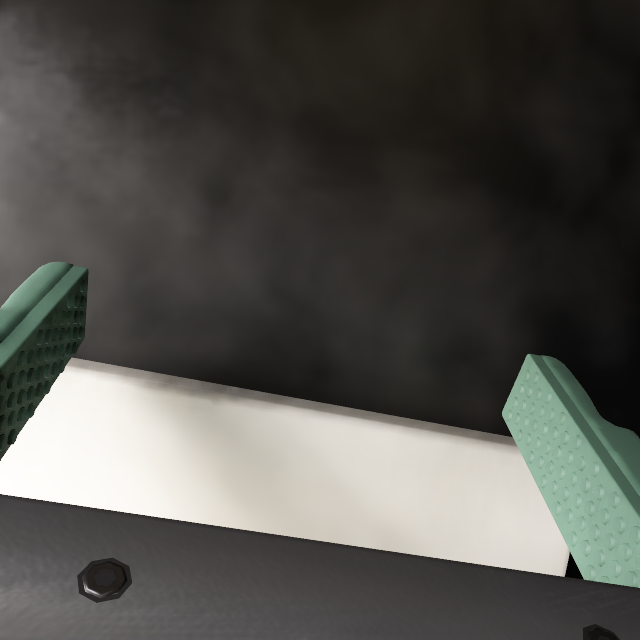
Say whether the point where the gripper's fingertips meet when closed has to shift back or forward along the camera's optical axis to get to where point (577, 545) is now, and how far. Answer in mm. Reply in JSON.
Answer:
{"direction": "back", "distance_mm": 34}

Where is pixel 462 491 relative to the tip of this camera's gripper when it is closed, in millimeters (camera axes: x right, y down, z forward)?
(45, 44, 24)

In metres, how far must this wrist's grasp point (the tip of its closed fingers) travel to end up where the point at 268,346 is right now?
0.038

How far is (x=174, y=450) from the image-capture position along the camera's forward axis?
0.166m

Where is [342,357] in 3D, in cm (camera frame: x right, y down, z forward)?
(0.7, 1.2, 19.1)

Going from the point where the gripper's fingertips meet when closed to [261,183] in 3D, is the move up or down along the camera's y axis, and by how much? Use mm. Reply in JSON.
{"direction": "up", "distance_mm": 49}

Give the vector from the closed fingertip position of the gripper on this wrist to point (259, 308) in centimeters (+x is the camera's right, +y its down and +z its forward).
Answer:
(-1.6, -1.0, 3.4)

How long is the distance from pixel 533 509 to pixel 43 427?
14.3cm

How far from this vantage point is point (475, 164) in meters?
0.193

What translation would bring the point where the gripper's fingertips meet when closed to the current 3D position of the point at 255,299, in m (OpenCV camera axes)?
(-0.018, -0.013, 0.034)

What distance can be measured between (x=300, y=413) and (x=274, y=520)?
0.031 metres

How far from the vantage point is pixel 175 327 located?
7.26 inches

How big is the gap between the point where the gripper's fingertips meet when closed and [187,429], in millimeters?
44

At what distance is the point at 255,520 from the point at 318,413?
3.5 centimetres

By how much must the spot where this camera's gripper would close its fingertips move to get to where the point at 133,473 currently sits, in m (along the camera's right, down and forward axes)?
(-0.049, 0.036, 0.013)

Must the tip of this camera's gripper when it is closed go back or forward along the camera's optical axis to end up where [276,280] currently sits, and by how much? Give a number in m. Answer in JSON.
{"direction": "forward", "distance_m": 0.035}

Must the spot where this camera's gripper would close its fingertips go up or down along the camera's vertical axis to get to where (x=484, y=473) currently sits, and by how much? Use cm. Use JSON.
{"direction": "down", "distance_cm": 3.9}

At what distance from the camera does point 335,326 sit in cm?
19.0

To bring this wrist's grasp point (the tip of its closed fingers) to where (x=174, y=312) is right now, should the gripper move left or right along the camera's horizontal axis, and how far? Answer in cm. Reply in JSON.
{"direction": "left", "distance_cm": 4.2}

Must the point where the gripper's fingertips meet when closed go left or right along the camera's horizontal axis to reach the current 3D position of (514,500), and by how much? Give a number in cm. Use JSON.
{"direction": "right", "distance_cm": 6.1}
